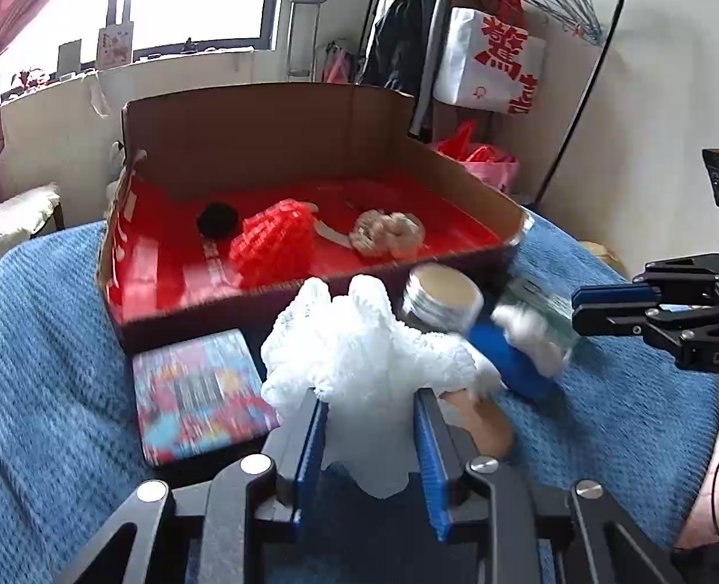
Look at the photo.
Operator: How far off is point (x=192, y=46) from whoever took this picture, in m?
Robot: 1.272 metres
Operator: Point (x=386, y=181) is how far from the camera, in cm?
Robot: 49.6 centimetres
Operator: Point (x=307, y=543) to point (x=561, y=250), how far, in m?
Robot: 0.453 metres
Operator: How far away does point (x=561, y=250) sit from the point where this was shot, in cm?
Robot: 42.7 centimetres
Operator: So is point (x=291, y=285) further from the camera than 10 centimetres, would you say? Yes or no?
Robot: Yes
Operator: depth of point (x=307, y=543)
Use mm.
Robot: 137 millimetres
